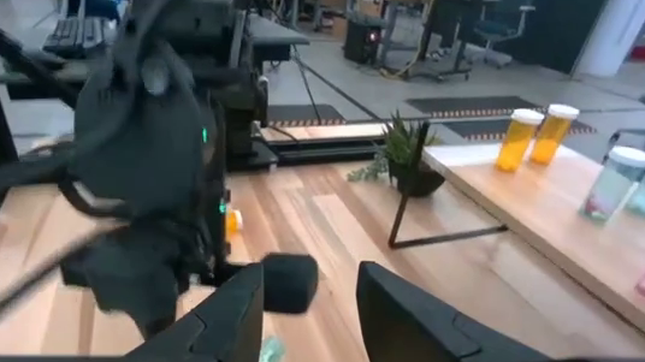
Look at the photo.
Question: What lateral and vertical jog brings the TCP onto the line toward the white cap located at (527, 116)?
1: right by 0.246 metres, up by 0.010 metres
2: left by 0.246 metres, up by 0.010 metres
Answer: 1

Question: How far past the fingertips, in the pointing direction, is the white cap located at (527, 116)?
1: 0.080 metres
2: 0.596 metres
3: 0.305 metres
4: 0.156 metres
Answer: 3

